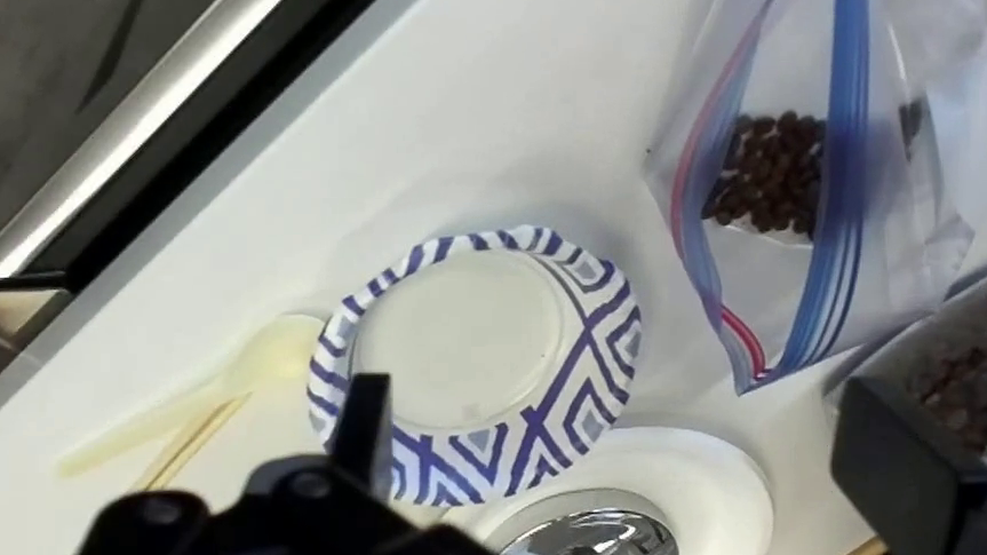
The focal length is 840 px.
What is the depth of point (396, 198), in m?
0.349
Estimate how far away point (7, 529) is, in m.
0.403
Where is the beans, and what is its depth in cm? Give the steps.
Position in the image: (769, 174)
Edge pixels: (758, 231), (772, 116)
Size in pixels = sqrt((772 - 758)^2 + (231 - 116)^2) = 116 px
Real size ≈ 5.4 cm
Depth = focal length * real size / size in pixels = 840 * 5.4 / 116 = 39.1 cm
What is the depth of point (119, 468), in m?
0.396
